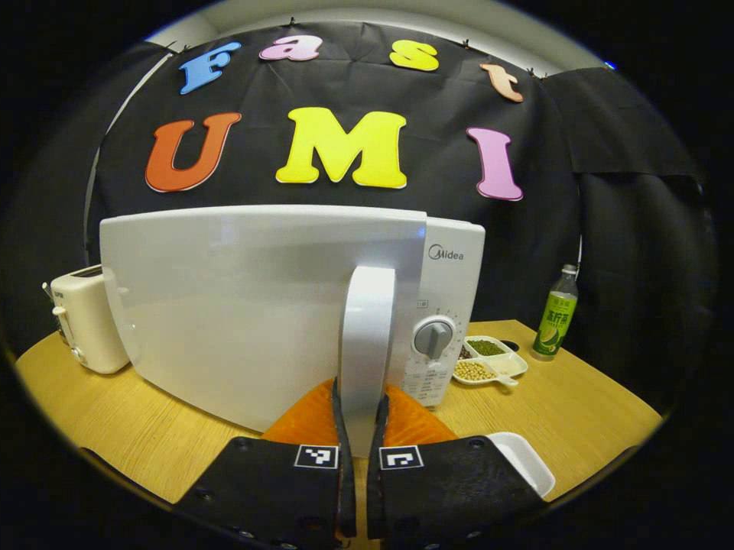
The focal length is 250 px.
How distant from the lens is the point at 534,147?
23.12 inches

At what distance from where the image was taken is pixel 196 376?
0.148 meters

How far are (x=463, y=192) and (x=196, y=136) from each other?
2.577ft

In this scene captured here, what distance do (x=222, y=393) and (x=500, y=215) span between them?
2.455 ft

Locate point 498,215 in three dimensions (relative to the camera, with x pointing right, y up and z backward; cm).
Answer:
(37.8, 19.7, -61.3)

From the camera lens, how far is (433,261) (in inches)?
7.26

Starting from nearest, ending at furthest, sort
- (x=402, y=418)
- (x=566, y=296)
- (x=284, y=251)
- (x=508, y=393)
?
1. (x=402, y=418)
2. (x=284, y=251)
3. (x=508, y=393)
4. (x=566, y=296)

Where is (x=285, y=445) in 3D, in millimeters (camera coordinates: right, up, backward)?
(-29, -68, -62)

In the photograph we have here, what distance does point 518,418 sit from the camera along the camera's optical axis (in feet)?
0.704

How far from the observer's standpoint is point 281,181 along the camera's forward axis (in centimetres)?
53.9

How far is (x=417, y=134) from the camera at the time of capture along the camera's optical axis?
56.3 centimetres

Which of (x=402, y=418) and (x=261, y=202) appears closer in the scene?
(x=402, y=418)

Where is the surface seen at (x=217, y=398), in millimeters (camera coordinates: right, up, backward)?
(-128, -120, -155)

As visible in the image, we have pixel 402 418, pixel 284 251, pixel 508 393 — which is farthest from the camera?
pixel 508 393

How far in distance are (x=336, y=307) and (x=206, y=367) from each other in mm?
124

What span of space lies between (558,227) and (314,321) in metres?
0.871

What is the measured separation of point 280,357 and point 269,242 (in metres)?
0.077

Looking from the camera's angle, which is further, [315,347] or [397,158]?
[397,158]

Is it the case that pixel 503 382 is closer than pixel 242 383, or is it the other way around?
pixel 242 383

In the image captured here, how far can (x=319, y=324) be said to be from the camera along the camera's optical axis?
0.414ft

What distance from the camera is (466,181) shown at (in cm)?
59.3

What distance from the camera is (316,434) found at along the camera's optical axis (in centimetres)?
7.9

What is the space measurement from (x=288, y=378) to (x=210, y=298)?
0.248ft
